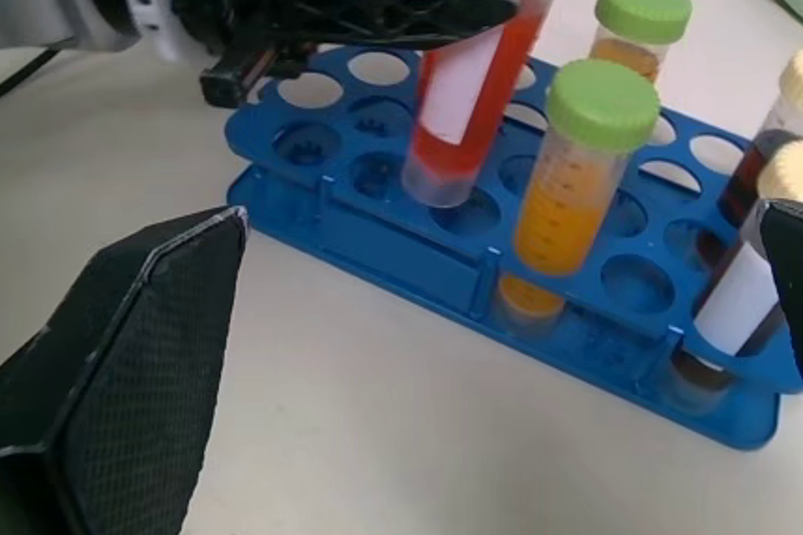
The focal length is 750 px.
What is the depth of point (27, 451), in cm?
5.5
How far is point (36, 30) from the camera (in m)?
0.253
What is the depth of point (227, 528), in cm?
22.8
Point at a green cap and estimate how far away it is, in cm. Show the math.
Position in the image: (603, 105)
Endpoints: (551, 86), (654, 124)
Size in the image = √((654 - 551)² + (124 - 86)²) = 110 px
Real size ≈ 3.3 cm
Distance from the camera = focal length · real size / size in the image = 750 · 3.3 / 110 = 22.5 cm
